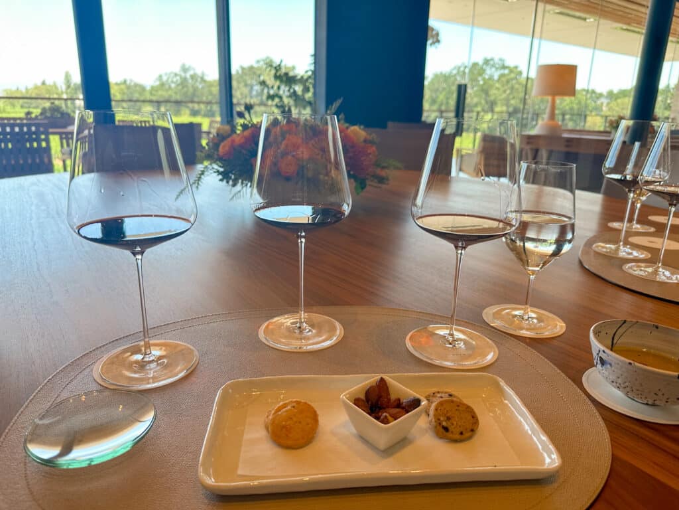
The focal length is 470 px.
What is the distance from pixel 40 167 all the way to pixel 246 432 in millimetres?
5091

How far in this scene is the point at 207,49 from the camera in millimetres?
4898

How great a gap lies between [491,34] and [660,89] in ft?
11.6

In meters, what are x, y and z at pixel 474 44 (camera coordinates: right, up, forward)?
(2.24, 3.48, 7.73)

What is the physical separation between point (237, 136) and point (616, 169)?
1097mm

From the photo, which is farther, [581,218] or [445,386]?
[581,218]

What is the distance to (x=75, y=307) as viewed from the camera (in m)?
0.82

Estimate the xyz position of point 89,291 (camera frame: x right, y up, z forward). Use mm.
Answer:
(-479, -69, 896)

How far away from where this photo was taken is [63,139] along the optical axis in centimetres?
441

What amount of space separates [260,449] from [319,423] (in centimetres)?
7

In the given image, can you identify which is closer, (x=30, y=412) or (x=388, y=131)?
(x=30, y=412)

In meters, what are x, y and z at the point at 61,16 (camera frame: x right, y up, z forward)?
(-2.37, 2.03, 3.98)

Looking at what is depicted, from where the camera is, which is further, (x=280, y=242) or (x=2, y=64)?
(x=2, y=64)

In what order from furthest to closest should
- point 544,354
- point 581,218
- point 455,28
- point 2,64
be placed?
point 455,28
point 2,64
point 581,218
point 544,354

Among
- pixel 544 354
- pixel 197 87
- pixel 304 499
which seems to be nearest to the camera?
pixel 304 499

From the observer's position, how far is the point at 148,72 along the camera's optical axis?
4.61m

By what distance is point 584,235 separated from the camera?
1.39m

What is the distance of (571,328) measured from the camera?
0.80 meters

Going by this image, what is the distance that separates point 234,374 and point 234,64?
5102 millimetres

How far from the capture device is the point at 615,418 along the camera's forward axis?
0.56m

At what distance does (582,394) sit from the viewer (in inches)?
23.5

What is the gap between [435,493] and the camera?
0.43 m

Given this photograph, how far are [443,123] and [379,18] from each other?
5.80 metres
